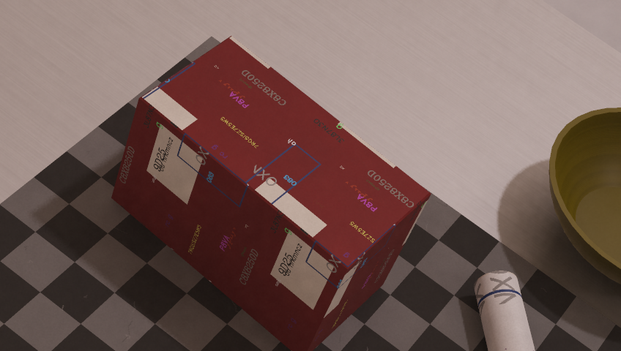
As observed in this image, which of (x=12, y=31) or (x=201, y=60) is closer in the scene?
(x=201, y=60)

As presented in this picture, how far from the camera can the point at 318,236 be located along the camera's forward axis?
2.039 feet

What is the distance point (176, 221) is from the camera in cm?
67.3

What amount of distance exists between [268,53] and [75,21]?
10.1 centimetres

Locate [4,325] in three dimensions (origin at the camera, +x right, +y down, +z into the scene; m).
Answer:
(-0.130, 0.064, 0.638)

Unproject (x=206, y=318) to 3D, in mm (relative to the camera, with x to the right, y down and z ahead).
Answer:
(-47, 64, 668)

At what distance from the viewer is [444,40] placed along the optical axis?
831 millimetres

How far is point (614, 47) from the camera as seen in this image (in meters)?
1.933

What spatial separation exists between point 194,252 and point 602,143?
0.236m

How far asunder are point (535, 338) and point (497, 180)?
9.7 cm

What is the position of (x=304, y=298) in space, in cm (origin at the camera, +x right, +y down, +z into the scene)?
(-0.3, 5.3, 64.3)

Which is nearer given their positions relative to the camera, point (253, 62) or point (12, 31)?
point (253, 62)

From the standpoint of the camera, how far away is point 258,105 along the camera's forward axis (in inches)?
25.97

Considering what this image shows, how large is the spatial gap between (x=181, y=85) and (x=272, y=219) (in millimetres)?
75

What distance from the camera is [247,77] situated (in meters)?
0.669

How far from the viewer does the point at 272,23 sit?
0.802 m

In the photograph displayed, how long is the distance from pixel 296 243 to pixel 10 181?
0.482 ft

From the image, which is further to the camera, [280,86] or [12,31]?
[12,31]

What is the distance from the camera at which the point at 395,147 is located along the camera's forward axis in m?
0.768

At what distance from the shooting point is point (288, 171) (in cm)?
64.0

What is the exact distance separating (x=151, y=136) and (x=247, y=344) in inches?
4.02
